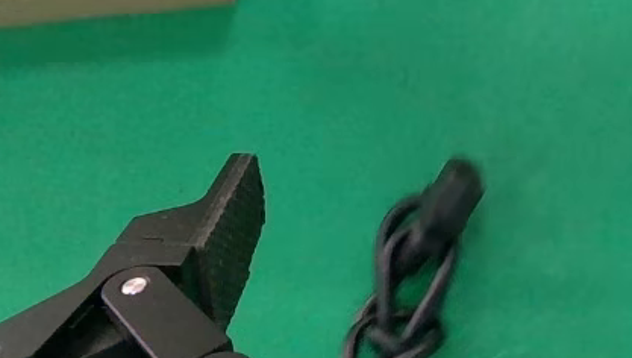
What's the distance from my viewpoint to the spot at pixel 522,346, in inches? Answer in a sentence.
In this image, the depth of the spot at pixel 522,346 is roughly 11.1 inches.
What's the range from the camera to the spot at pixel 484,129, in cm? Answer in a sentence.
The depth of the spot at pixel 484,129 is 28.9 centimeters.
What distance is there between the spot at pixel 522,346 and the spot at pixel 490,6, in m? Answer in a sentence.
The distance of the spot at pixel 522,346 from the spot at pixel 490,6 is about 0.153 meters.
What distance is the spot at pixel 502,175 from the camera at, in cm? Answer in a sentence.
In camera coordinates, the spot at pixel 502,175 has a depth of 28.7 centimeters.
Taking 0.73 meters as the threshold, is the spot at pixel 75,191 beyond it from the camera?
No.
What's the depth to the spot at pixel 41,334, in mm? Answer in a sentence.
The depth of the spot at pixel 41,334 is 107 millimeters.
